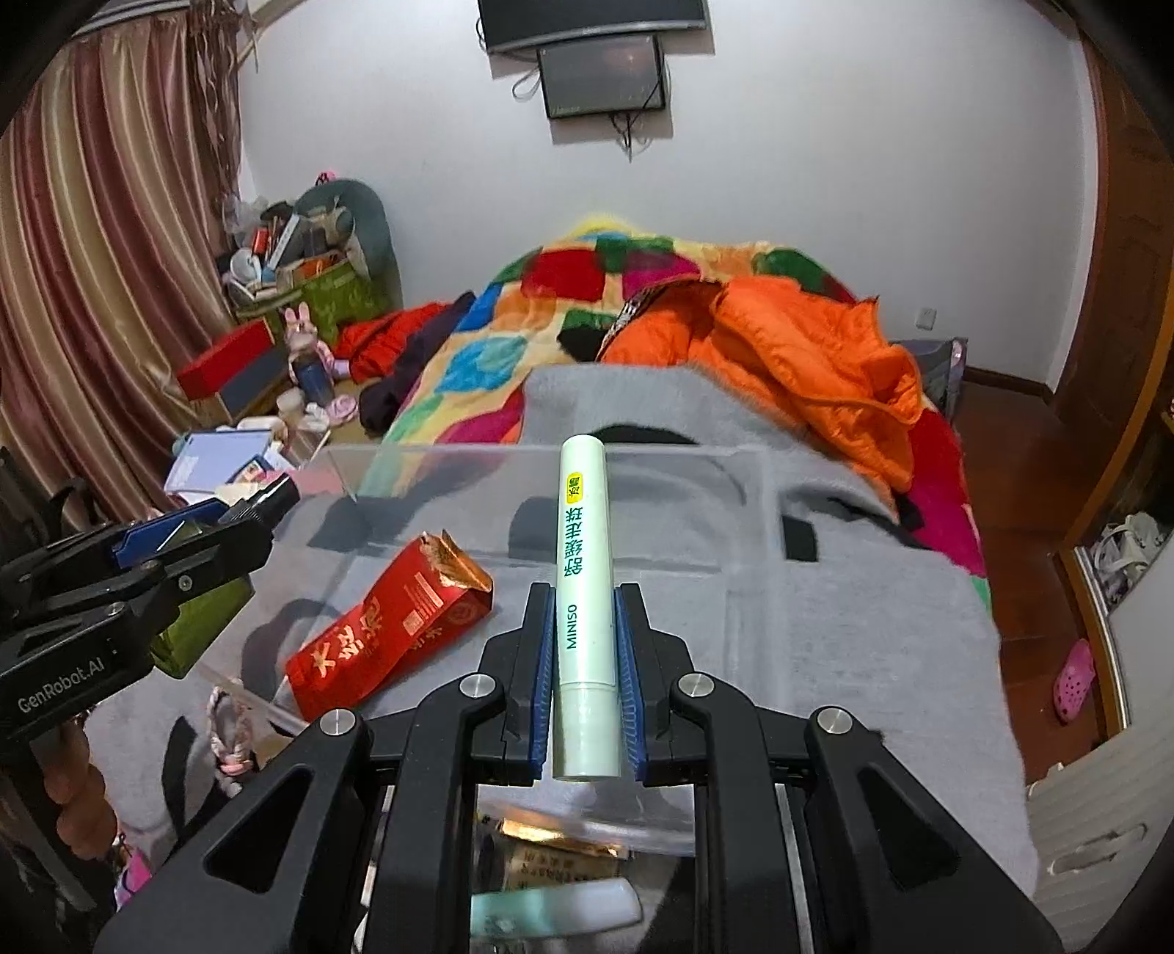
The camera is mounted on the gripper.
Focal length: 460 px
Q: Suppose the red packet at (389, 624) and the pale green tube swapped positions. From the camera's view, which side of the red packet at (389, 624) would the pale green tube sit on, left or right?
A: left
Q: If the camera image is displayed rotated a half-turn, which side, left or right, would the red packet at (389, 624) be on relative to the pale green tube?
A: right
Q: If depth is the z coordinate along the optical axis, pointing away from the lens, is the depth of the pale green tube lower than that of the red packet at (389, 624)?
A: yes
